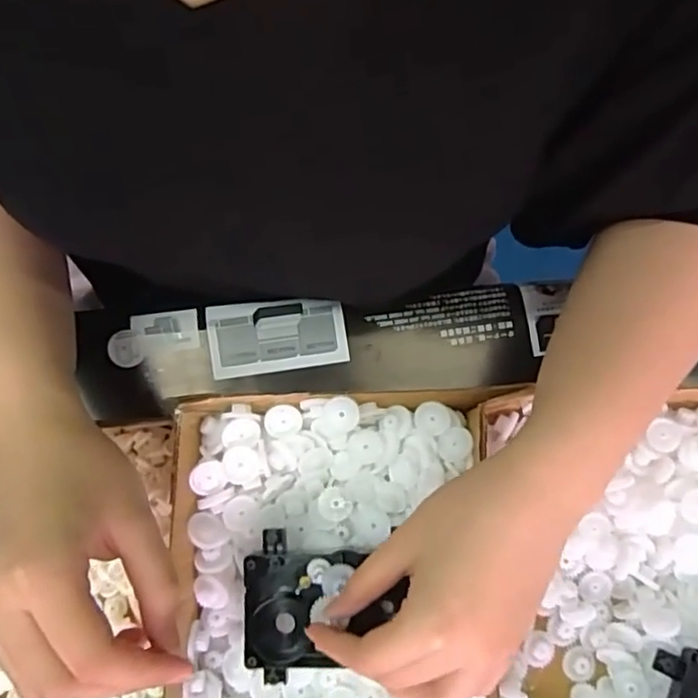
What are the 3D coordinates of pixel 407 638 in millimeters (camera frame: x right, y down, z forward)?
(25, 126, 257)

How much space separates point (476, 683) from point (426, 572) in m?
0.061

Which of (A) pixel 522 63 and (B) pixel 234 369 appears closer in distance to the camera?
(A) pixel 522 63

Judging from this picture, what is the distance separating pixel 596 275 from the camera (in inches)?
13.14

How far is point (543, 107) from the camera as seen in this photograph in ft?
0.923

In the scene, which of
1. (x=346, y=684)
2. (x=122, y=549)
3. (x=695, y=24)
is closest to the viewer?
(x=695, y=24)

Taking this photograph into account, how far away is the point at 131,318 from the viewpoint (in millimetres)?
402

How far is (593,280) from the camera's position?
33.5 cm

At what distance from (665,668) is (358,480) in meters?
0.203

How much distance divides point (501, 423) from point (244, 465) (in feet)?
0.520

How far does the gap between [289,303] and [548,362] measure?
0.561ft

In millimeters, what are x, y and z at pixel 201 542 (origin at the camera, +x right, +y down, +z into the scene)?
(-82, 110, 342)

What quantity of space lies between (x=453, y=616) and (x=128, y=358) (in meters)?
0.258

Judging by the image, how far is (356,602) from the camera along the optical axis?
0.993 feet

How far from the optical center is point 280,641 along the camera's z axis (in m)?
0.328

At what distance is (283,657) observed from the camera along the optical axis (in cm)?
32.5

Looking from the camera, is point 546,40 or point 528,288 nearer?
point 546,40

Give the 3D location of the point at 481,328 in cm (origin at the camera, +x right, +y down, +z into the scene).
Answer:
(8.9, -1.2, 40.7)

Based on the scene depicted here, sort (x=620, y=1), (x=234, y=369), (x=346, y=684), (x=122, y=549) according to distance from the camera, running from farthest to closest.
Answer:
(x=234, y=369) → (x=346, y=684) → (x=122, y=549) → (x=620, y=1)

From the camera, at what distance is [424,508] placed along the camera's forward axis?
11.67 inches

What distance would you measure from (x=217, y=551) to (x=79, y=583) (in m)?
0.112

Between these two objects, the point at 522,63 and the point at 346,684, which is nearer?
the point at 522,63

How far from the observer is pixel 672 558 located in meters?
0.346
